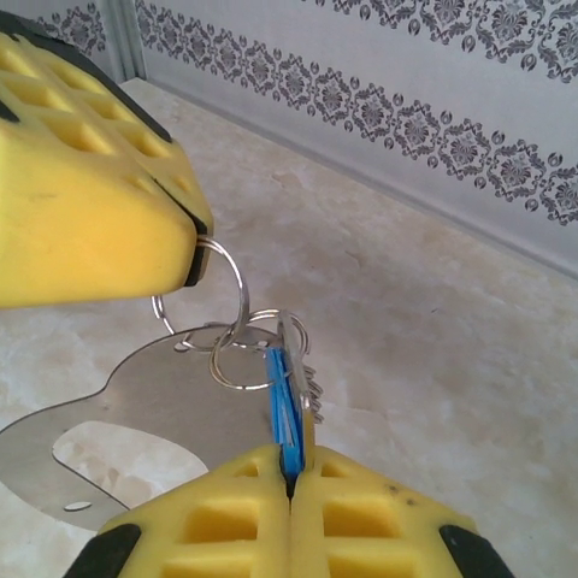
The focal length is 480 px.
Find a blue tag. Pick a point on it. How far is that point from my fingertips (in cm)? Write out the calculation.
Where the fingertips would meet: at (292, 473), depth ≈ 9.3 cm
Blue tag: at (287, 422), depth ≈ 8.3 cm
Ahead = object depth − fingertip depth = 8.3 − 9.3 = -1.0 cm
Right of the fingertips ≈ -0.1 cm
Down from the fingertips ≈ -1.3 cm
Total distance = √(ahead² + right² + down²) = √((-1.0)² + (-0.1)² + (-1.3)²) = 1.6 cm
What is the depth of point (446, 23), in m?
0.460
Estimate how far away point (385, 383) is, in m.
0.406
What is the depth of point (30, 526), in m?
0.321
